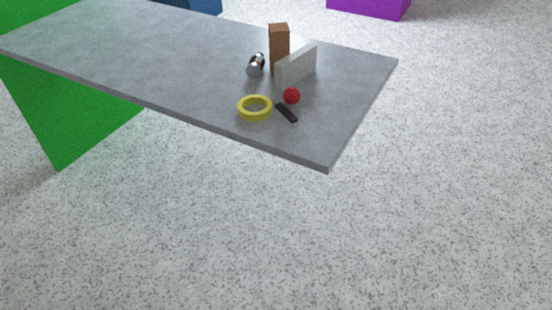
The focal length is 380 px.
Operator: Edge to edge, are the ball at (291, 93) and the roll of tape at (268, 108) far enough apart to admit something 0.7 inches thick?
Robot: yes
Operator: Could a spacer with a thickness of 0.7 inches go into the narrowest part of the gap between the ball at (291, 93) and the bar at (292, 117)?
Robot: no
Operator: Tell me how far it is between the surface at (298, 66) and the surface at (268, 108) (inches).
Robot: approximately 8.4 inches
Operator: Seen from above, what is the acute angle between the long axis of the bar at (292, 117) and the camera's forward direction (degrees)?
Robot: approximately 30 deg
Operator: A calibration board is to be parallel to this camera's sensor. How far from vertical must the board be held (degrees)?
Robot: approximately 43 deg
